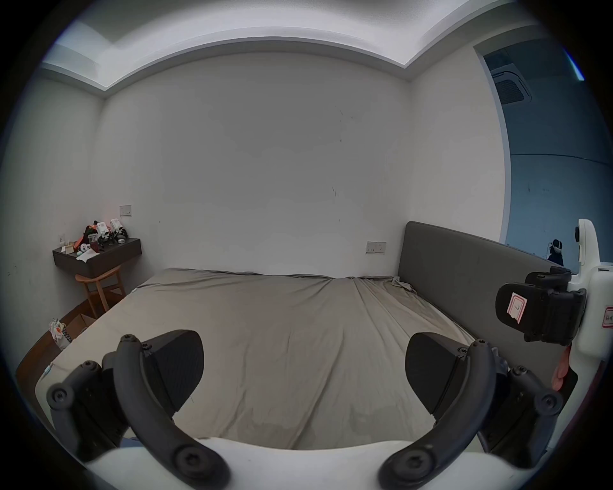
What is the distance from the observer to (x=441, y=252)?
96.1cm

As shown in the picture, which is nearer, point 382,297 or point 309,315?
point 309,315

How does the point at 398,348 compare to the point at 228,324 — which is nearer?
the point at 398,348

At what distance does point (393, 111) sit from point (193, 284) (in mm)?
2048

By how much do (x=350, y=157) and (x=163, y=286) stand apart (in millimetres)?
1599

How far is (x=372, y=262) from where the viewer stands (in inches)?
57.33

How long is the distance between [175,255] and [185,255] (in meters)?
0.098

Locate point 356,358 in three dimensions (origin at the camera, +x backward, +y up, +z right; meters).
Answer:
(-0.615, -0.446, 0.198)

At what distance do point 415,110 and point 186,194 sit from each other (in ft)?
6.698

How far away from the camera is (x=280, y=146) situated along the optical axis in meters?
1.149

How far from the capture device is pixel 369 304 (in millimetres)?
1029

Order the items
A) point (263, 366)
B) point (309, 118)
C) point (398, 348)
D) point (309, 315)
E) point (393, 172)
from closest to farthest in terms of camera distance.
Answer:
1. point (263, 366)
2. point (398, 348)
3. point (309, 315)
4. point (309, 118)
5. point (393, 172)

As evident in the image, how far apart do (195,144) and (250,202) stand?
0.641 meters

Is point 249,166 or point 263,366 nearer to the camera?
point 263,366

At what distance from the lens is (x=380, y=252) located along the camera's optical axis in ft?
4.735

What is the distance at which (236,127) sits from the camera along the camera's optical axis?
3.506 feet

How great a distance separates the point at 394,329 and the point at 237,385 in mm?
750

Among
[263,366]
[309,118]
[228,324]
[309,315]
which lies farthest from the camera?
[309,118]

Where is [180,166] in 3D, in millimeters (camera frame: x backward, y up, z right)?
(-1074, 604, -955)

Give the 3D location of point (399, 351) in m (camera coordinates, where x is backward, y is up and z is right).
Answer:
(-0.631, -0.458, 0.400)

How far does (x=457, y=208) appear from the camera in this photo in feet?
2.883

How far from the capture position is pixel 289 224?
129.6 cm

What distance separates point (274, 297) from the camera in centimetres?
104.9
